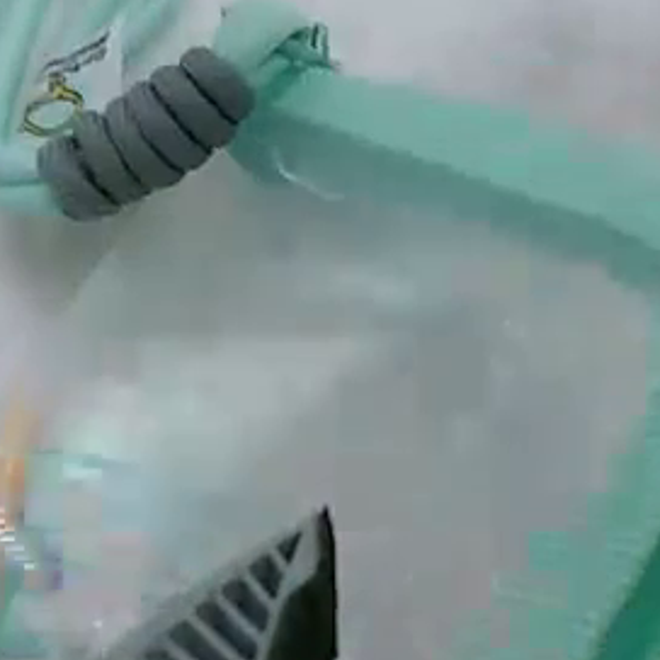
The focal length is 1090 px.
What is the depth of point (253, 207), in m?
0.214
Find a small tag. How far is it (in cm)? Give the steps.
Location: (81, 78)
Edges: (19, 120), (122, 52)
Span in the image = √((122 - 19)² + (120 - 52)²) = 123 px
Physical span ≈ 2.5 cm
Distance = focal length · physical span / span in the image = 1090 · 2.5 / 123 = 22.2 cm
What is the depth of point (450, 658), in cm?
20.1
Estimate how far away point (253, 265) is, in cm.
21.3
